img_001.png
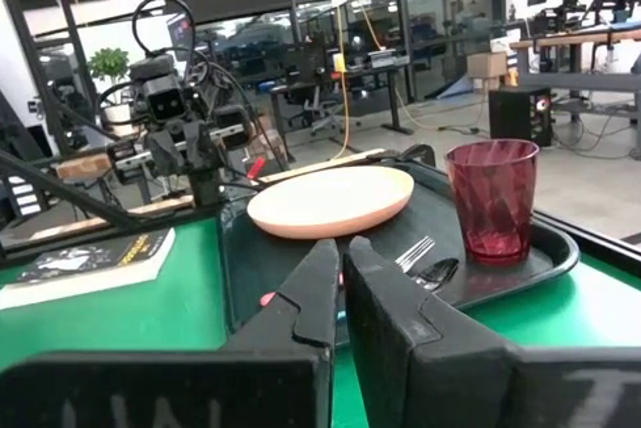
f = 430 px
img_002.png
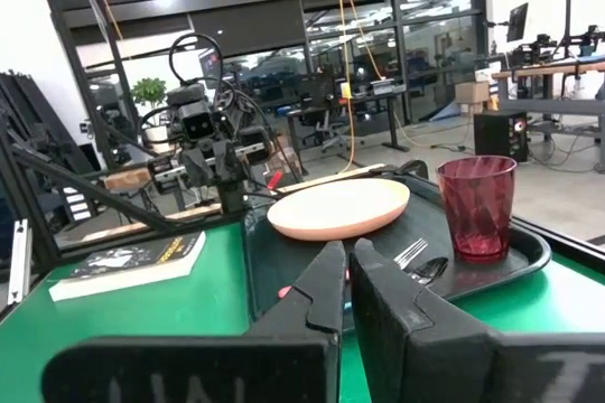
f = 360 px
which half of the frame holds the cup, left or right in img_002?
Right.
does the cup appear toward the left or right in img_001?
Right.
